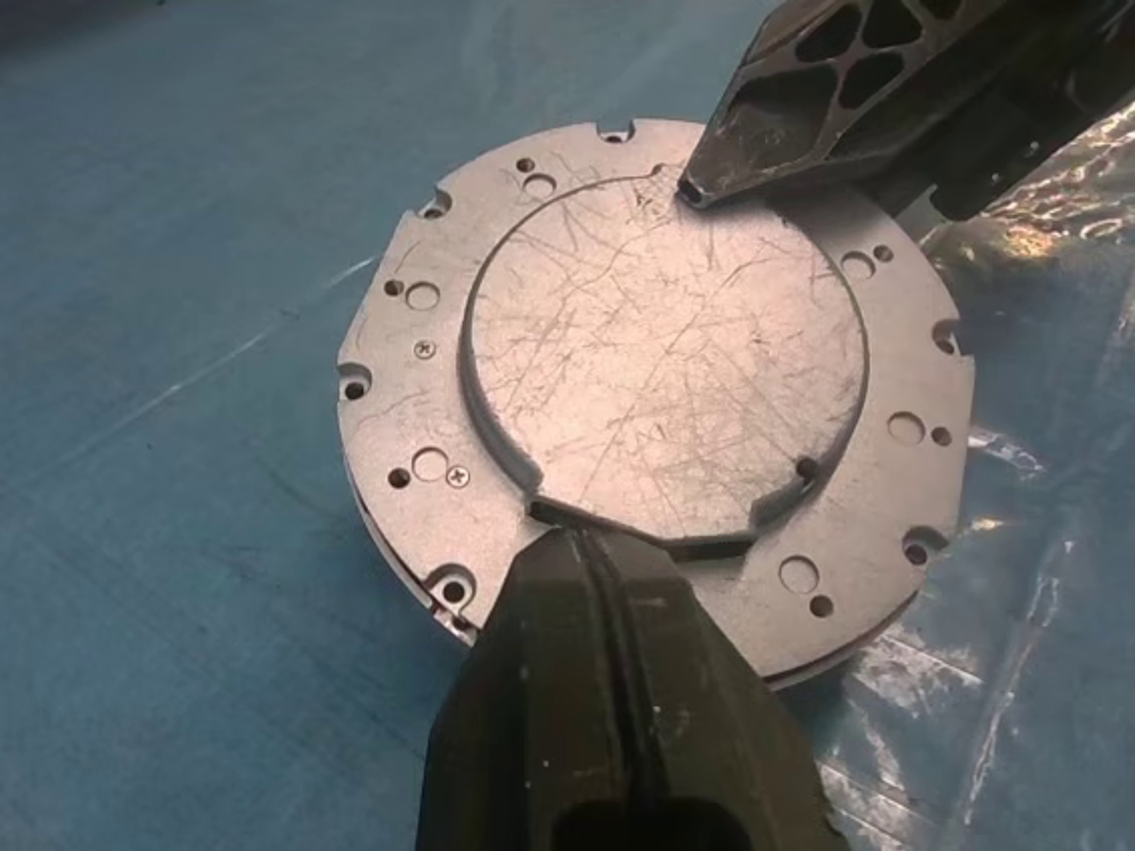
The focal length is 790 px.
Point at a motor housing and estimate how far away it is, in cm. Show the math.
Location: (653, 382)
Edges: (340, 349), (967, 434)
Size in pixels = √((967 - 340)² + (434 - 349)²) = 633 px
Actual size ≈ 9.0 cm
Distance = focal length · actual size / size in pixels = 790 · 9.0 / 633 = 11.2 cm
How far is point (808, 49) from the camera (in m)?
0.118
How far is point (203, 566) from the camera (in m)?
0.154
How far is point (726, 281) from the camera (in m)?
0.116
